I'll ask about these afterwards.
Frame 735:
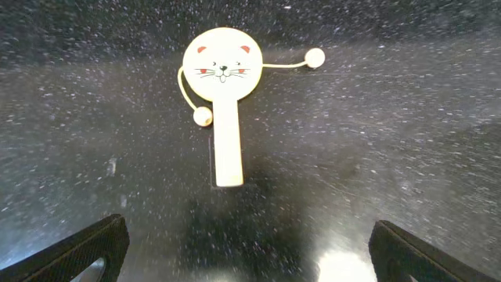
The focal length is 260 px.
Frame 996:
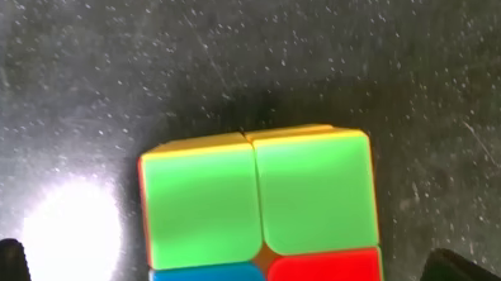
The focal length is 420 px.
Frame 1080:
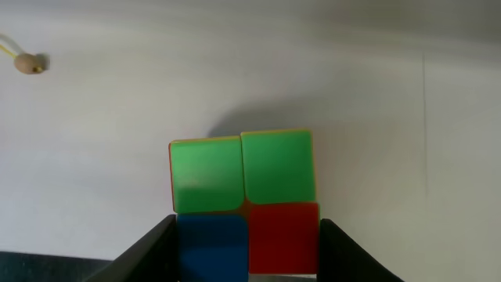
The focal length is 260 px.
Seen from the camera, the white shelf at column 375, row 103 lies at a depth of 17.8 cm.
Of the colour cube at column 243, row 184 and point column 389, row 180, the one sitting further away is point column 389, row 180.
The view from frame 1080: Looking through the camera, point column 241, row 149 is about 9.1 cm away.
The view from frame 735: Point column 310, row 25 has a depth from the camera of 17.5 cm.
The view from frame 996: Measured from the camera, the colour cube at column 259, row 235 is 9.1 cm away.
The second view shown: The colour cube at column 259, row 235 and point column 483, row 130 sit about 9.1 cm from each other.
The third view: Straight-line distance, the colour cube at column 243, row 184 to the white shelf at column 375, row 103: 13.3 cm.
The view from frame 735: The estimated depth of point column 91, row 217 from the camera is 15.2 cm.
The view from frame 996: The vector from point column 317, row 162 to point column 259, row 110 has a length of 4.8 cm.
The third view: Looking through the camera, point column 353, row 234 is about 16.2 cm away.
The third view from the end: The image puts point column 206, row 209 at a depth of 15.2 cm.
